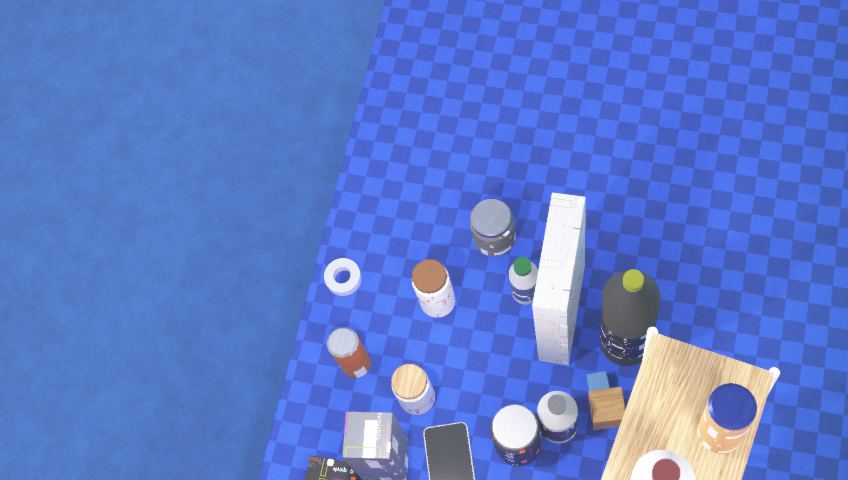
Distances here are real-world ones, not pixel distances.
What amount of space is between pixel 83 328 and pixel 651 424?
1997mm

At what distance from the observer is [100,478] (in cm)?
289.6

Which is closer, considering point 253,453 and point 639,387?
point 639,387

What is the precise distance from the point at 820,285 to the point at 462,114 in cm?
71.3

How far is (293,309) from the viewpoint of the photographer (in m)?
3.001

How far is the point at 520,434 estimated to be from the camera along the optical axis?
1.847 meters

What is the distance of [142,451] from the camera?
9.544 feet

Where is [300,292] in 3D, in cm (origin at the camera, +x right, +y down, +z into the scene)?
(-31.7, 13.5, 301.6)

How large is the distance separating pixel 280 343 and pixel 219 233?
359 mm

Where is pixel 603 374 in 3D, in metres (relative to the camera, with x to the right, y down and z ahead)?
(0.300, 0.225, 1.962)

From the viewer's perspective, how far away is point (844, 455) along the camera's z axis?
6.223 ft

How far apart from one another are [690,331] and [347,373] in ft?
1.942

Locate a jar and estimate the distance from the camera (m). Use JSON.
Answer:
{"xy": [433, 288], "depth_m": 1.946}

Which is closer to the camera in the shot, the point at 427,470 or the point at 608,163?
the point at 427,470

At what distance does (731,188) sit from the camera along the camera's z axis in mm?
2094

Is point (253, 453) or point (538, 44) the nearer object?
point (538, 44)

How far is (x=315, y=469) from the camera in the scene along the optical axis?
1.966 metres

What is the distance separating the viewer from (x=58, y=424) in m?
2.963
